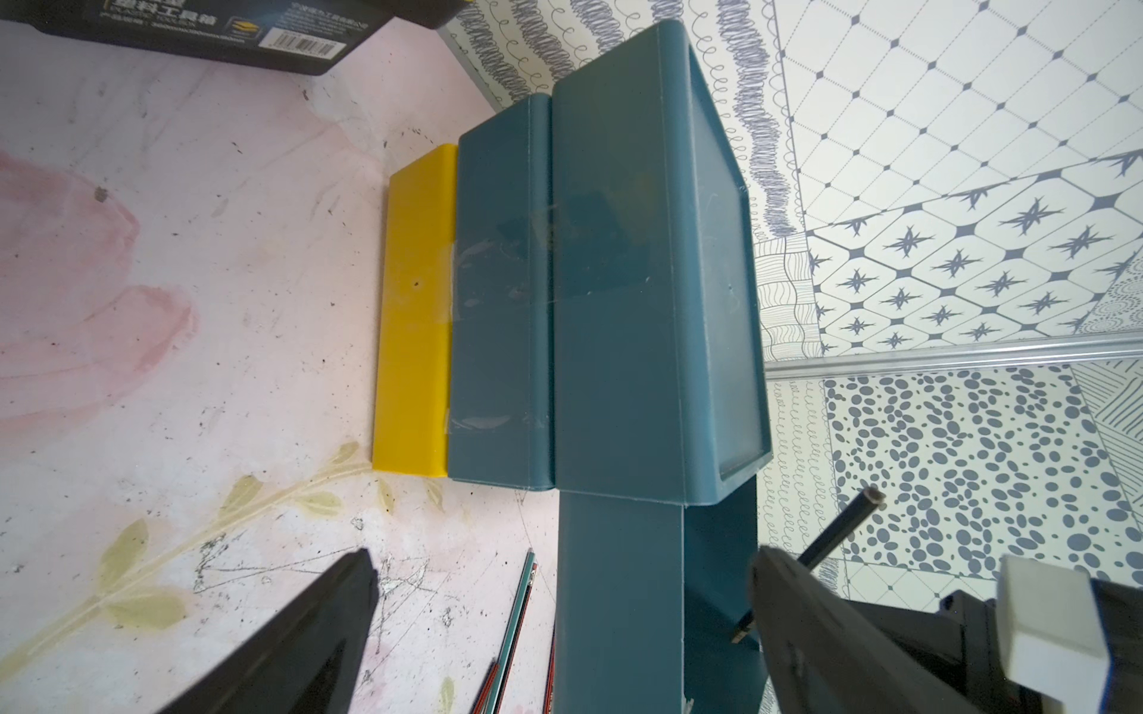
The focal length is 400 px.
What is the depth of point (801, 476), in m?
0.784
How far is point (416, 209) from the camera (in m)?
0.271
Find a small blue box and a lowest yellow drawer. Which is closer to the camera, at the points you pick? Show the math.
Small blue box: at (502, 263), depth ≈ 22.2 cm
Lowest yellow drawer: at (411, 429), depth ≈ 24.6 cm
Depths: 22.2 < 24.6
Answer: small blue box
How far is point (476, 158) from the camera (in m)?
0.245
